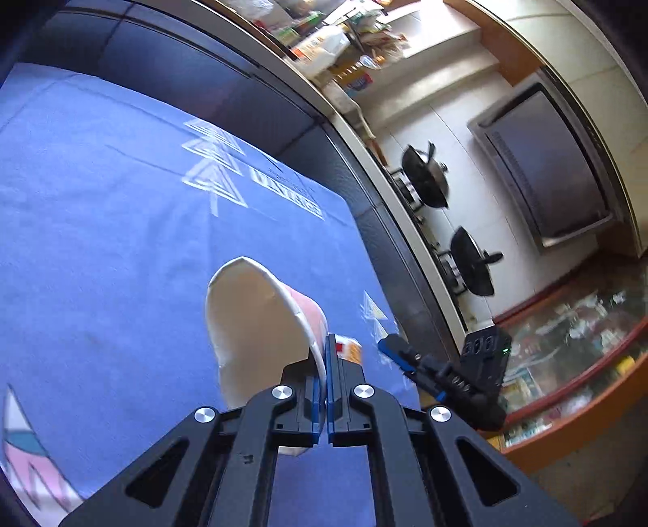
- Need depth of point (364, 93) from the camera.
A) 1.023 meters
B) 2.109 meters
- A
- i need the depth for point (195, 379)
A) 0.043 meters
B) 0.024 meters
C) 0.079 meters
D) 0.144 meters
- D
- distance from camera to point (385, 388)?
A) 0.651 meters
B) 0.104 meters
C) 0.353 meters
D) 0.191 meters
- C
